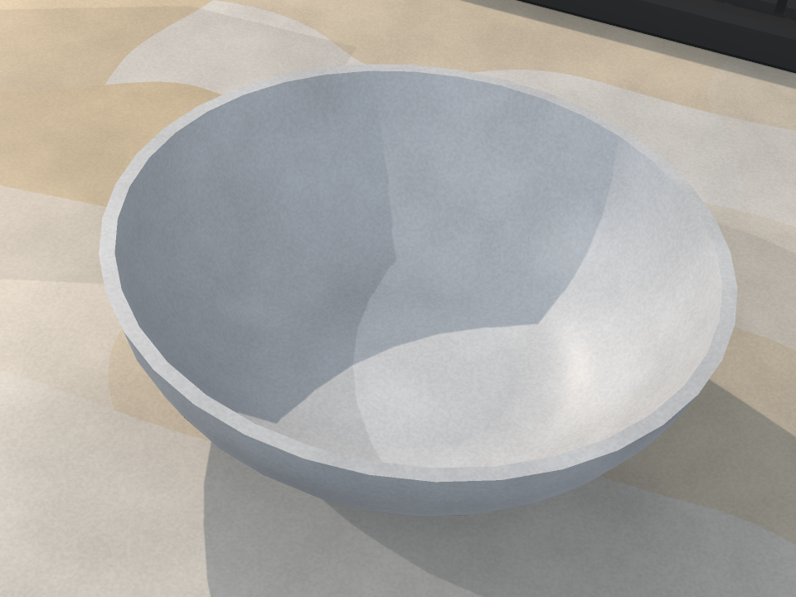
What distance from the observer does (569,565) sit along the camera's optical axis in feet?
0.818

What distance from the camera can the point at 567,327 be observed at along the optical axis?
0.289 metres

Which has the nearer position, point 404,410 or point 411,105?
point 404,410

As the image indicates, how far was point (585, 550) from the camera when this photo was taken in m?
0.252

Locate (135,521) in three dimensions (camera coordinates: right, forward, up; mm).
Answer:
(-51, 248, -44)

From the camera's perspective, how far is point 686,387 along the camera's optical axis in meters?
0.231

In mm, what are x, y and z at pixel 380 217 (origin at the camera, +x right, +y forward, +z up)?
(-4, 307, 20)

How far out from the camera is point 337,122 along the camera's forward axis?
303 mm

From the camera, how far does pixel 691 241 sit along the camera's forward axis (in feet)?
0.888

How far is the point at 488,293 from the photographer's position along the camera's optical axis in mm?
300

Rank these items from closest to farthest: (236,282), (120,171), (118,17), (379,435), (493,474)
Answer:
(493,474) → (379,435) → (236,282) → (120,171) → (118,17)

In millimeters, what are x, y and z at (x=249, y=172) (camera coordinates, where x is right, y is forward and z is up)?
(-34, 294, 29)

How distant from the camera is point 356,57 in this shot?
38.0 cm

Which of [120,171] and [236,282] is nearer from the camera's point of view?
[236,282]

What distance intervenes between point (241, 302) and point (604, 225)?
0.279ft

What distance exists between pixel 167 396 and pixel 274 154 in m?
0.088

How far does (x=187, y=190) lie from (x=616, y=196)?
0.097 meters

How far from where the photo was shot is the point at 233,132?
289 millimetres

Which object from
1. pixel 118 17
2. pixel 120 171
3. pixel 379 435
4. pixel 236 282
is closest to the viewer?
pixel 379 435

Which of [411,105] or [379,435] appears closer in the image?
[379,435]

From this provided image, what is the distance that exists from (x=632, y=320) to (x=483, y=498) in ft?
0.256

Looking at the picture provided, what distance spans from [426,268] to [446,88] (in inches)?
1.70

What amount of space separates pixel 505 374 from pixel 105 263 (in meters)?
0.092
